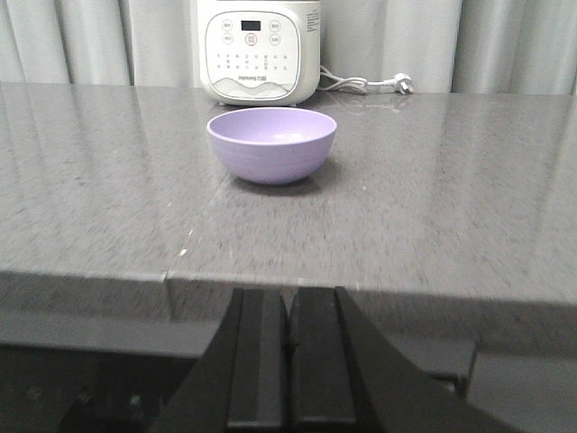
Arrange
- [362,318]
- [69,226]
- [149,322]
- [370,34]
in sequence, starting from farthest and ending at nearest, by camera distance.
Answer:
[370,34]
[69,226]
[149,322]
[362,318]

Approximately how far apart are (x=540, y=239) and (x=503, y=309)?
0.097 meters

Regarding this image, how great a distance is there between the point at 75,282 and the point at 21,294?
4.8cm

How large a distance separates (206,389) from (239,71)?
26.66 inches

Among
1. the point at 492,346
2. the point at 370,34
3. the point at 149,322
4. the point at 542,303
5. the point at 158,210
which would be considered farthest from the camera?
the point at 370,34

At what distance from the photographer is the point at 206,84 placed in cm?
74.3

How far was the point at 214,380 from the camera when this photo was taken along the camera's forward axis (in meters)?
0.078

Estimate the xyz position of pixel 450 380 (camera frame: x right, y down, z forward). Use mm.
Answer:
(124, 137, 349)

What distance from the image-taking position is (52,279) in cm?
33.1

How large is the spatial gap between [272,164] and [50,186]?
0.779 feet

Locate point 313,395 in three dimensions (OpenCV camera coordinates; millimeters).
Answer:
(4, 33, 78)

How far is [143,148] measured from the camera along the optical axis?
572 mm

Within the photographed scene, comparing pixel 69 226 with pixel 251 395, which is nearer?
pixel 251 395

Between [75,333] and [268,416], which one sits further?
[75,333]

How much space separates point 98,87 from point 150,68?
0.359ft

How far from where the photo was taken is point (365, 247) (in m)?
0.356

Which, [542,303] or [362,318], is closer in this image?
[362,318]

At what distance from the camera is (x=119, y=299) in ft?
1.098

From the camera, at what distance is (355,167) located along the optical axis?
20.23 inches

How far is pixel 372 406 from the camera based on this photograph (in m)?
0.068

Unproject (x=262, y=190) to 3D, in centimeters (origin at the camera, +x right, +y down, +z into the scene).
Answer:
(-2.7, -1.2, 45.4)

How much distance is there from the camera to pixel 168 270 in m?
0.329

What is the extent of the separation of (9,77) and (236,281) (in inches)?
35.34
